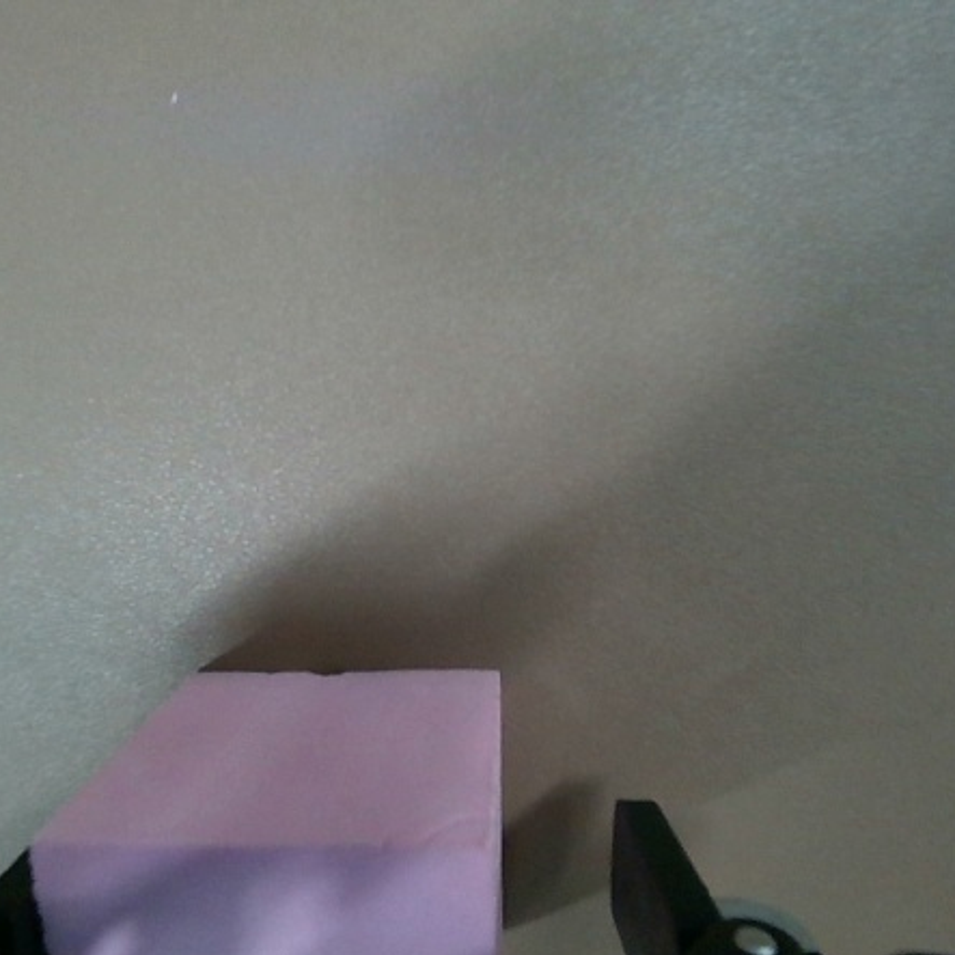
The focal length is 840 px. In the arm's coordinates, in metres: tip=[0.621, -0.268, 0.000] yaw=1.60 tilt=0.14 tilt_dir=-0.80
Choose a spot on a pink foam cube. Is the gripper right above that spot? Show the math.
Pink foam cube: at (285, 865)
Where the gripper would land: (374, 822)
Gap right in the picture: about -0.001 m
Gap up in the picture: about 0.029 m (measured in the arm's xy plane; from this camera angle, the point appears below the landing spot)
Picture right, in the arm's axes = (cos(yaw), sin(yaw)) = (cos(1.60), sin(1.60)) = (-0.029, 1.000)
Picture up, in the arm's axes = (-sin(yaw), cos(yaw)) = (-1.000, -0.029)
Move = gap right * picture right + gap up * picture up = -0.001 * (-0.029, 1.000) + 0.029 * (-1.000, -0.029) = (-0.029, -0.002) m
Target = tip + move = (0.621, -0.268) + (-0.029, -0.002) = (0.592, -0.270) m
Distance to move = sqrt((-0.029)^2 + (-0.002)^2) = 0.029 m
Lined up (within 0.02 m)? 0.029 >= 0.02, so no
